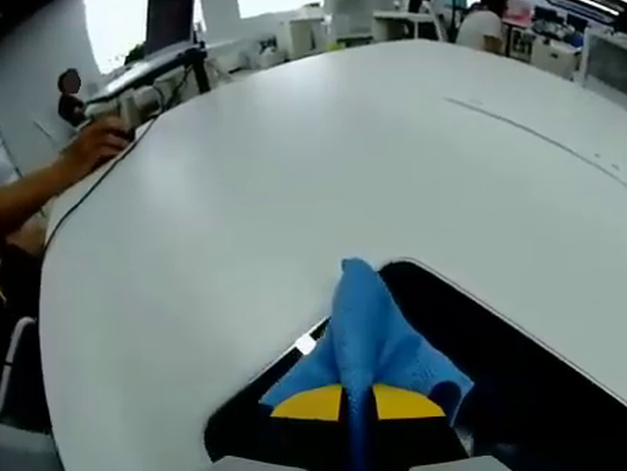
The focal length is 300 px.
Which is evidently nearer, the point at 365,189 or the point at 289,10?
the point at 365,189

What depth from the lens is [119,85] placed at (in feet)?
1.680

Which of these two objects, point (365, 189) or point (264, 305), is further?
point (365, 189)

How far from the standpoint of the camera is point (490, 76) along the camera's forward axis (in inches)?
18.98

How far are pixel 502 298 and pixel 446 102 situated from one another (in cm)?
32.4

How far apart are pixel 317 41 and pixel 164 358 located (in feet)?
14.704

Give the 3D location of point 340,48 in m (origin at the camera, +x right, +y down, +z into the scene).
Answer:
(0.241, -2.072, 2.783)

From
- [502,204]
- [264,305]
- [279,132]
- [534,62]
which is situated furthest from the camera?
[534,62]

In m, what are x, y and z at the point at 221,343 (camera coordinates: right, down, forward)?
(-0.054, 0.060, 0.155)

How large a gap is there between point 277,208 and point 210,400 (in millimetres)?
149

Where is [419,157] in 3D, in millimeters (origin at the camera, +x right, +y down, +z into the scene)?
(98, -75, 259)

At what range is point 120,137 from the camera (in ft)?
1.406

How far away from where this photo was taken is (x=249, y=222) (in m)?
0.225

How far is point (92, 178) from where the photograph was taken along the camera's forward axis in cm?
38.4

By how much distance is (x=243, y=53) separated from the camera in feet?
13.373

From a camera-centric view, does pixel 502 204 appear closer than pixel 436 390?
No

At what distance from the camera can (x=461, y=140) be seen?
27.8cm

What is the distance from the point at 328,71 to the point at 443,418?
605mm

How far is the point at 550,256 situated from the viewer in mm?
158

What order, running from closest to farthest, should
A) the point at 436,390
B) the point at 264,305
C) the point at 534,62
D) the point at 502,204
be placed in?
the point at 436,390
the point at 264,305
the point at 502,204
the point at 534,62

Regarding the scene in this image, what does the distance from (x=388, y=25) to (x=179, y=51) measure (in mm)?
3319

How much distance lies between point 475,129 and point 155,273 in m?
0.359

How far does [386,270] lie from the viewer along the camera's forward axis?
169 millimetres
